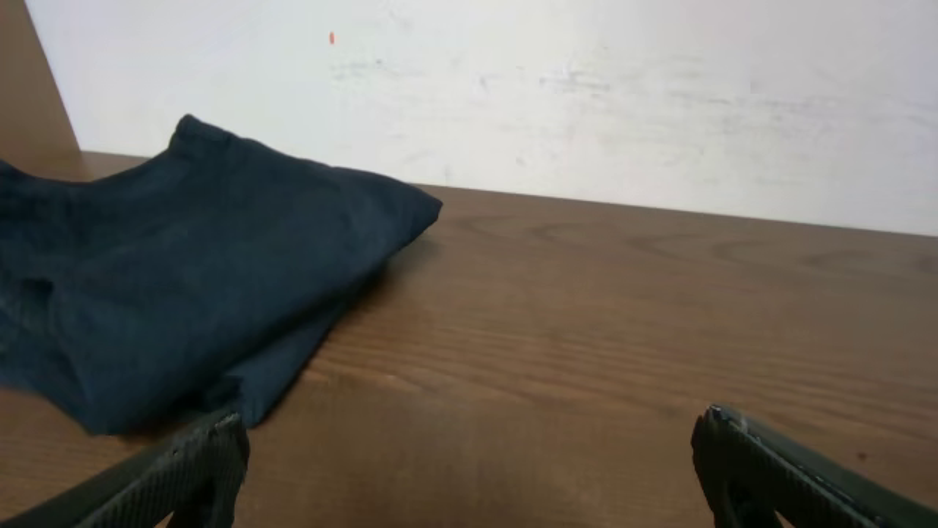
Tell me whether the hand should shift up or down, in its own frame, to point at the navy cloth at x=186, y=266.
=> down
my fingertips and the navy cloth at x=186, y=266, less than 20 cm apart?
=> no
